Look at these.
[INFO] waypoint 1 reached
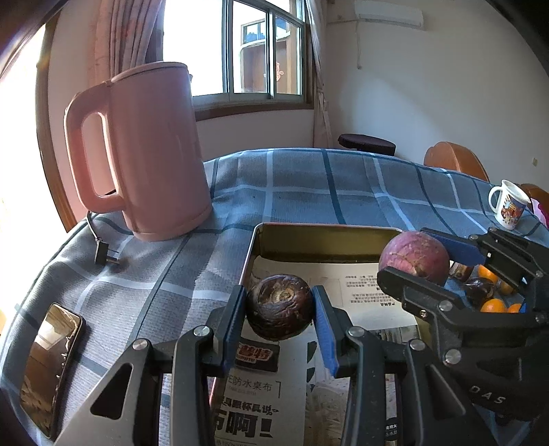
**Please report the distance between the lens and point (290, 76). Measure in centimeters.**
174.9 centimetres

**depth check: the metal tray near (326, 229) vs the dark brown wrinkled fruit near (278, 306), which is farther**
The metal tray

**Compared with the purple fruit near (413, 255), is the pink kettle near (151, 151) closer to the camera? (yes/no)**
No

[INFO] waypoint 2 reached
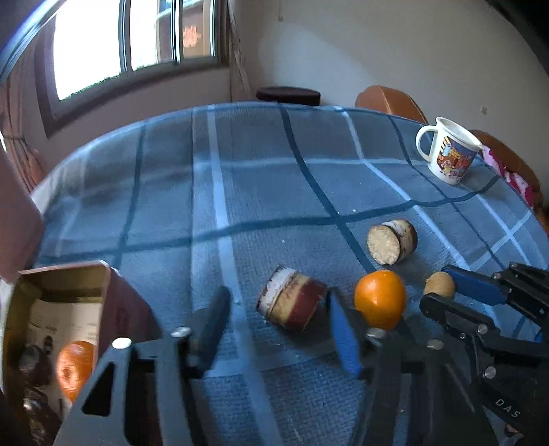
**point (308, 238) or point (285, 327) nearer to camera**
Point (285, 327)

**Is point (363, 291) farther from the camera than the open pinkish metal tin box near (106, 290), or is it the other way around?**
Point (363, 291)

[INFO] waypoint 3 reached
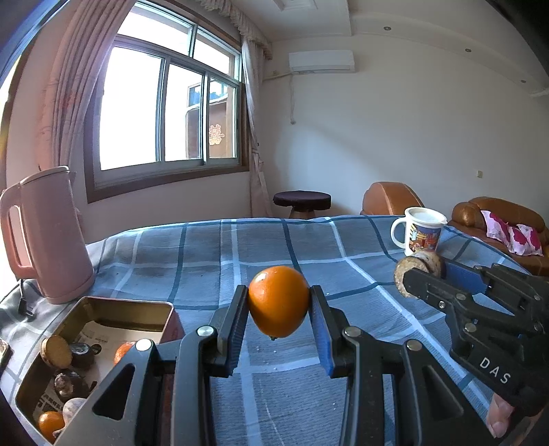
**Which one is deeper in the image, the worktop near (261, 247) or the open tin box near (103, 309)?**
The worktop

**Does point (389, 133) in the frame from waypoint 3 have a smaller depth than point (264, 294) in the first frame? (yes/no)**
No

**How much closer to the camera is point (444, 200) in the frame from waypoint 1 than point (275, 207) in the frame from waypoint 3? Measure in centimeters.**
226.7 centimetres

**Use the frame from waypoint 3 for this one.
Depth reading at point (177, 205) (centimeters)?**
143.8 centimetres

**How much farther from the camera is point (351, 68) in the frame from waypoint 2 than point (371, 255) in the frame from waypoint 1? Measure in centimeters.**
138.4 centimetres

